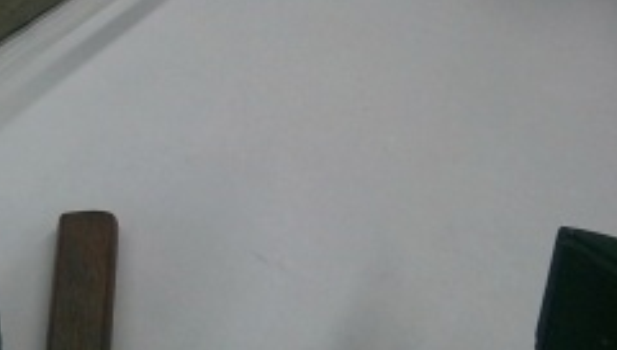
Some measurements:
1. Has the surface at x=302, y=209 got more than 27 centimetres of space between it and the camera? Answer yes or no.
No
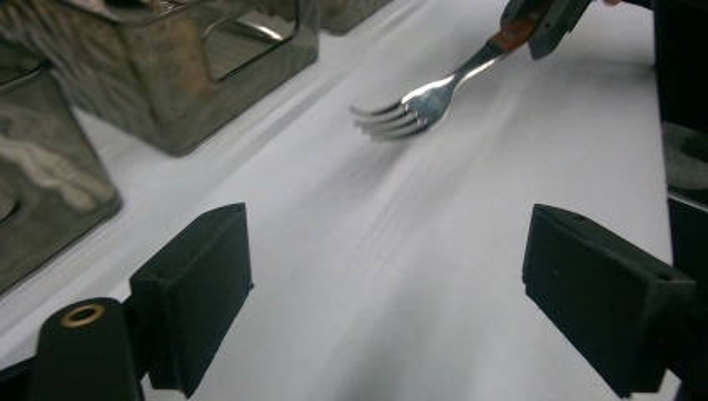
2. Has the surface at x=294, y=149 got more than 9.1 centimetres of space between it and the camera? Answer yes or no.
Yes
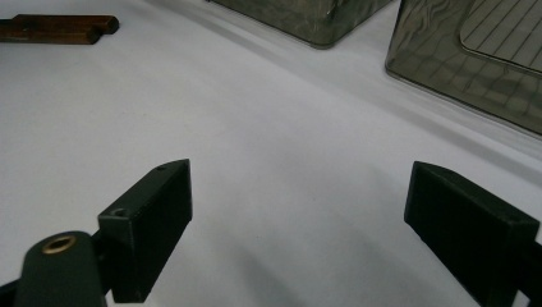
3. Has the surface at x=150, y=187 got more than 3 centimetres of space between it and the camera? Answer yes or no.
Yes
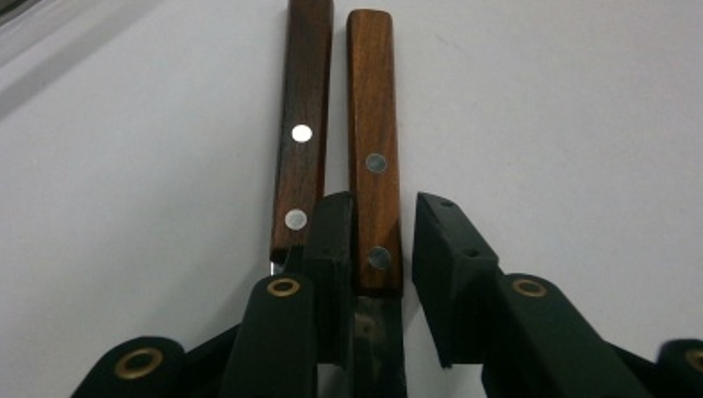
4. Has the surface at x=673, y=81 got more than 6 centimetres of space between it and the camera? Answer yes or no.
Yes
